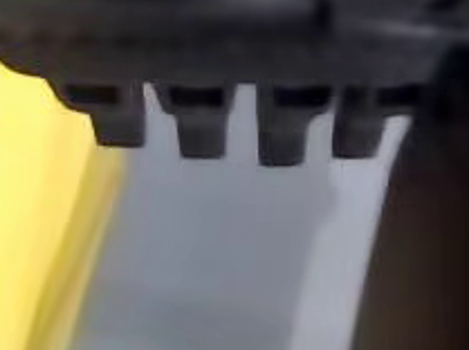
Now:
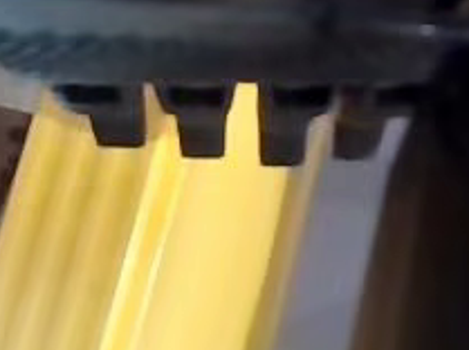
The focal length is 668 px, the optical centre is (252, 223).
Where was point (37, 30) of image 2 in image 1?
on the gripper
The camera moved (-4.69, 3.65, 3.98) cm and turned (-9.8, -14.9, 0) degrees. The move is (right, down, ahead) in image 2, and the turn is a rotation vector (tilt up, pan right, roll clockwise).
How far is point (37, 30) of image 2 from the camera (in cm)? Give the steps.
Match in image 1: it moves with the camera, so can't triangulate
Estimated depth ~ 5.8 cm
